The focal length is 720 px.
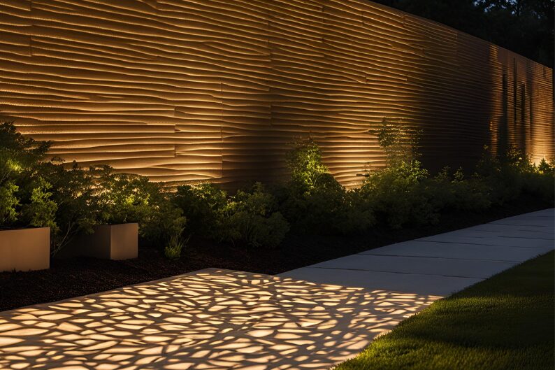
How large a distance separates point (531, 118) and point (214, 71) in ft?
55.1

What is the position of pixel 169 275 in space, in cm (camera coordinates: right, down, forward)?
(-103, 87, 682)

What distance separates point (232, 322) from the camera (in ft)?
16.8

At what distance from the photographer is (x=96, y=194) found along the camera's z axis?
7.52m

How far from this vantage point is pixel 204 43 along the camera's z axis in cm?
927

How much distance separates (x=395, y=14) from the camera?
14438 millimetres

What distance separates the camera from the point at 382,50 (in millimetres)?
13844

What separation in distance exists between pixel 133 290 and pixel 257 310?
1.23m

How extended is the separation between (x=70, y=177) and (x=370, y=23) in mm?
8265

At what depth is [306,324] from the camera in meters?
5.04

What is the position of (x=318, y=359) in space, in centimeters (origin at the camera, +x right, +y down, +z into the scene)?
(24, 101, 416)

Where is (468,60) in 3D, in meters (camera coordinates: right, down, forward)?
(4.82, -3.14, 18.06)

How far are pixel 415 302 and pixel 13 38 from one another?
449 cm

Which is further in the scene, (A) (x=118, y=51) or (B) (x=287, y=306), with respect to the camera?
(A) (x=118, y=51)

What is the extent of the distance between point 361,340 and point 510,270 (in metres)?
3.27

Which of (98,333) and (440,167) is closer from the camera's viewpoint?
(98,333)

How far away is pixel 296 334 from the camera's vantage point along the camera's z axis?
187 inches

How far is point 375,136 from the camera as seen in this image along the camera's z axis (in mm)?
13312

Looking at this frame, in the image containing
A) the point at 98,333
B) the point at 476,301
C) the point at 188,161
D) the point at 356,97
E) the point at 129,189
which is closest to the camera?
the point at 98,333

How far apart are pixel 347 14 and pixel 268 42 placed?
2734 millimetres

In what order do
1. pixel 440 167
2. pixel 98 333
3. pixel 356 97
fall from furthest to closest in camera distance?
1. pixel 440 167
2. pixel 356 97
3. pixel 98 333

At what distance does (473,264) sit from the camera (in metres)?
7.86

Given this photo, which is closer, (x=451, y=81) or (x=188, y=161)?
(x=188, y=161)
